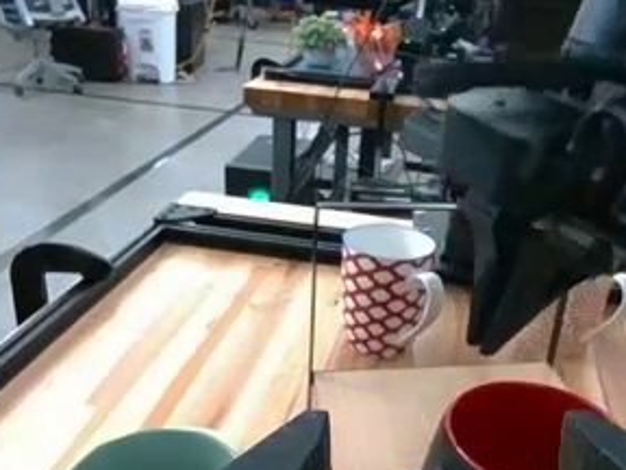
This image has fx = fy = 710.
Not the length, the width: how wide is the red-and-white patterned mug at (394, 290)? 3.5 inches
